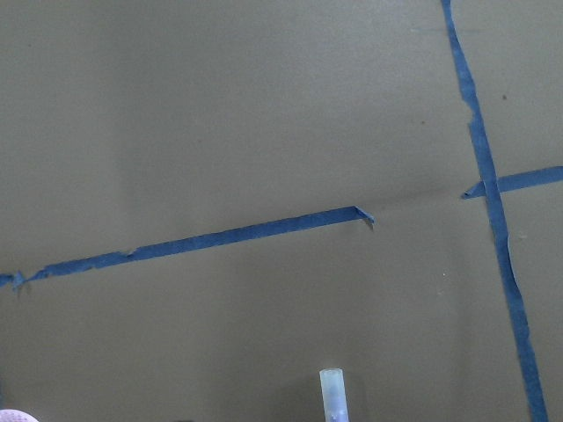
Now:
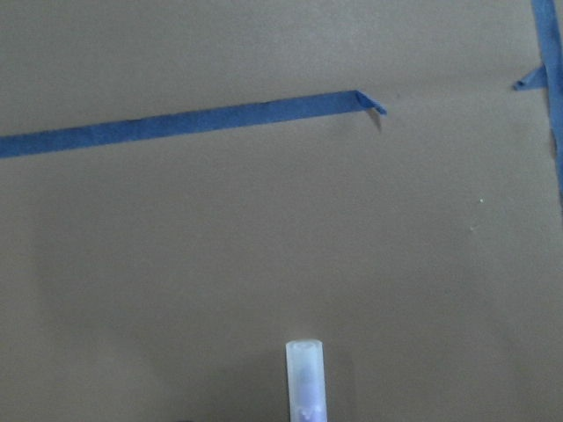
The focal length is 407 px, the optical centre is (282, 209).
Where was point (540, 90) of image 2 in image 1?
[481, 198]
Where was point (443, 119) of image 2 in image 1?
[414, 221]
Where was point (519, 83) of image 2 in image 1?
[465, 194]
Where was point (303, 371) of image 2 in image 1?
[331, 388]
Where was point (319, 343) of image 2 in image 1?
[340, 370]
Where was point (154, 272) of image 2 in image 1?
[235, 327]
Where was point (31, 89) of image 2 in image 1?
[156, 217]
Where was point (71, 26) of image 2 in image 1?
[178, 177]
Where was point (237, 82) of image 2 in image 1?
[279, 205]
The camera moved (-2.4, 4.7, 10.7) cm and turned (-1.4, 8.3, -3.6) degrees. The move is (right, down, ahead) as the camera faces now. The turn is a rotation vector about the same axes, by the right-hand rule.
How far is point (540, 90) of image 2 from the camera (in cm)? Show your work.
In image 1: (481, 198)
Lens distortion: small
With the camera's turn undone = (481, 198) rotated by (1.4, -8.3, 3.6) degrees = (413, 199)
Shift in x = 413 − 540 = -127 px
Pixels from centre = 413 − 282 = 131 px
Depth = (focal length × move right − pixels from centre × move ahead) ÷ shift = (407 × (-2.4) − 131 × 10.7) ÷ (-127) = (-976.8 − 1401.7) ÷ (-127) = -2378.5 ÷ (-127) = 18.7 cm
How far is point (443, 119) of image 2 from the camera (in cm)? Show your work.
In image 1: (414, 221)
Lens distortion: small
With the camera's turn undone = (414, 221) rotated by (1.4, -8.3, 3.6) degrees = (351, 217)
Shift in y = 217 − 119 = 98 px
Pixels from centre = 217 − 209 = 8 px
Depth = (focal length × move down − pixels from centre × move ahead) ÷ shift = (407 × 4.7 − 8 × 10.7) ÷ 98 = (1912.9 − 85.6) ÷ 98 = 1827.3 ÷ 98 = 18.6 cm
